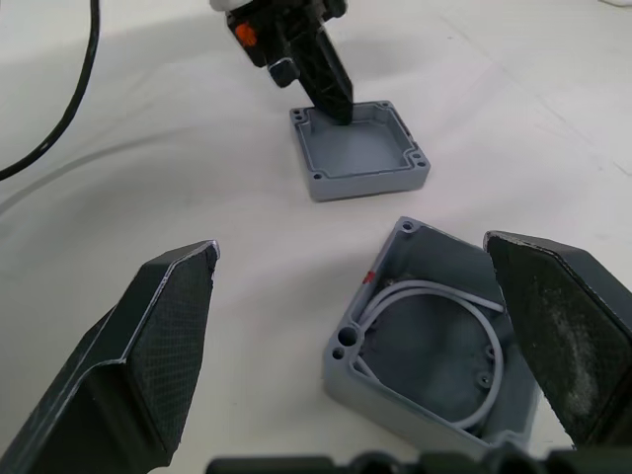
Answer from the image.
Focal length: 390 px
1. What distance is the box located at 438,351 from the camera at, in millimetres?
179
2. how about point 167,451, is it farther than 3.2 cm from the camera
yep
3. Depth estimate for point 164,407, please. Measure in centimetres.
7
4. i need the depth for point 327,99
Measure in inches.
10
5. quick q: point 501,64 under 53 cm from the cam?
yep
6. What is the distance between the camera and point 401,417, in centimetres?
14
